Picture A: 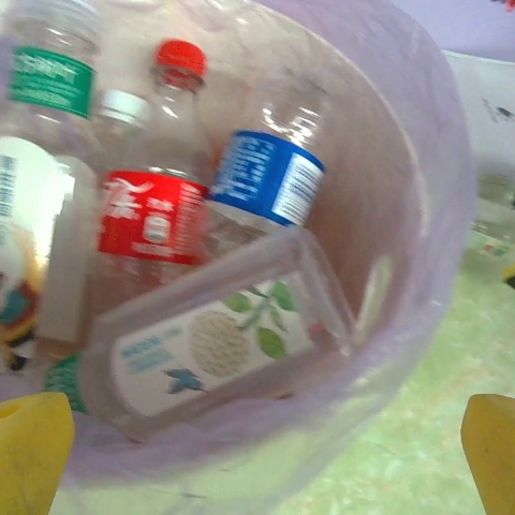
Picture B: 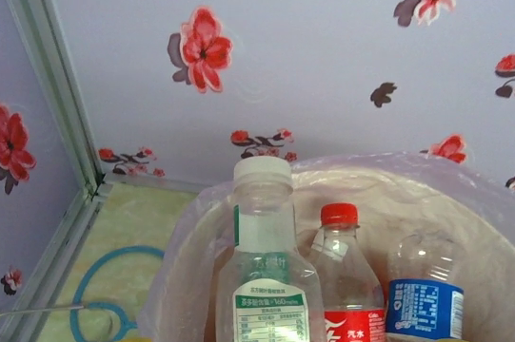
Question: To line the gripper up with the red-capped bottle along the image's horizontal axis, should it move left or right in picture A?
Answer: Left.

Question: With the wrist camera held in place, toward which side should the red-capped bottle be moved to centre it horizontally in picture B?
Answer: Left.

